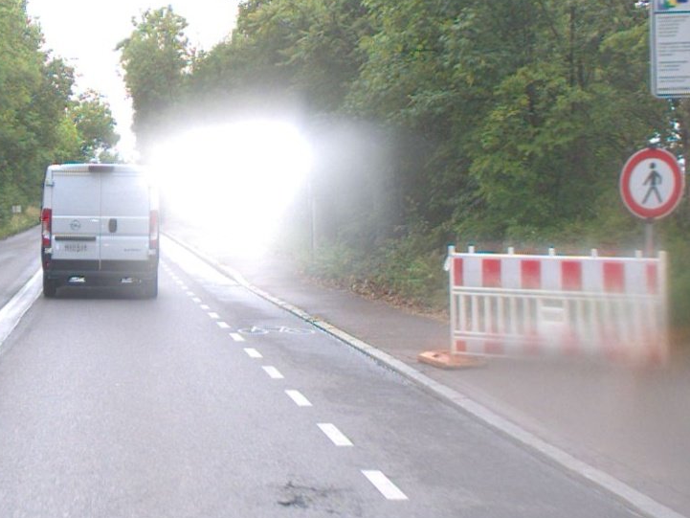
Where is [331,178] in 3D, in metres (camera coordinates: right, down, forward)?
(-0.33, -1.85, 37.57)

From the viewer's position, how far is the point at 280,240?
4157 centimetres

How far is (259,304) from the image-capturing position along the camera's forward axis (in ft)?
78.5

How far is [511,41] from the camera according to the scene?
75.5 ft

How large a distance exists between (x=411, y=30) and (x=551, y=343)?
10930mm

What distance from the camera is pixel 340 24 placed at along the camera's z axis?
2971cm

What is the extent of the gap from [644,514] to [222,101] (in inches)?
2040

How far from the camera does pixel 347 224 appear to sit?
32.6 metres

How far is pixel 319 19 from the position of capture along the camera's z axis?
31.5m

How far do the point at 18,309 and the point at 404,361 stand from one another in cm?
895

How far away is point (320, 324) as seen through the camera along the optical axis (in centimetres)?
1945

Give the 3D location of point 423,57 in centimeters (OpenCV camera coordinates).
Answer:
(134, -332, 2699)

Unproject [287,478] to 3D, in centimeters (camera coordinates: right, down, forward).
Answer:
(-34, 120, 899)

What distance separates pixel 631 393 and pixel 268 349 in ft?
16.4

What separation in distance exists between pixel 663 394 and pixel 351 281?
15.8 metres

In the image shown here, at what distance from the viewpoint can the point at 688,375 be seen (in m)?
13.7

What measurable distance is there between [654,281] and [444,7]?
458 inches

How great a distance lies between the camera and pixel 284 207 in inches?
1962
